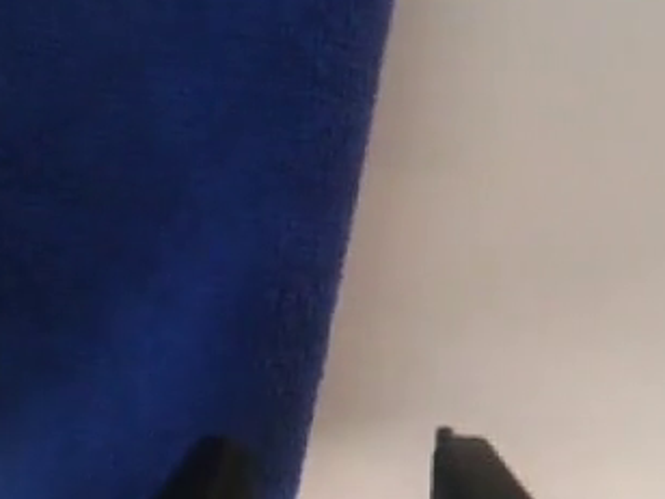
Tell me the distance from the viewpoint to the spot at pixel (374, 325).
14.5 centimeters.
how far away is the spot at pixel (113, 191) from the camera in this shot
13.3 centimeters.
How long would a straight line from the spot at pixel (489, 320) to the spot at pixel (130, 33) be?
6.1 centimeters.
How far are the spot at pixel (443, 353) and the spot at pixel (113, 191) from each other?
5.0 centimeters.
